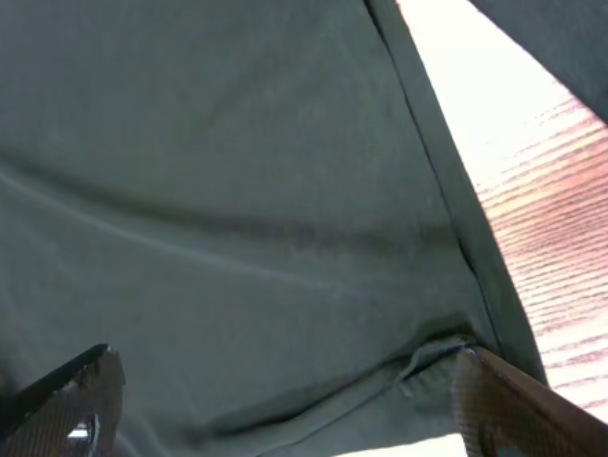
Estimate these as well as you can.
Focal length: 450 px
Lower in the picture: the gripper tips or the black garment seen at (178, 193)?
the gripper tips
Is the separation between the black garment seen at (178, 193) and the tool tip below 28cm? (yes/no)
yes
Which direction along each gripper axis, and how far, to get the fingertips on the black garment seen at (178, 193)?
6.9cm to the left / 3.8cm down / 18.5cm forward
